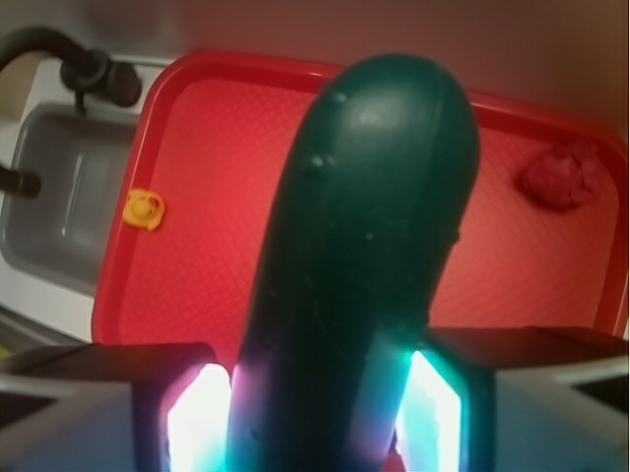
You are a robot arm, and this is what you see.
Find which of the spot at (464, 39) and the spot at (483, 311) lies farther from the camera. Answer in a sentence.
The spot at (483, 311) is further.
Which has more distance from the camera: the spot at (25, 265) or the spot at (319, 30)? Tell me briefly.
The spot at (25, 265), by depth.
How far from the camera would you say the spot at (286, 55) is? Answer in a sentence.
It's roughly 25.9 centimeters from the lens.
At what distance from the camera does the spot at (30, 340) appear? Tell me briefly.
32.5 centimeters.
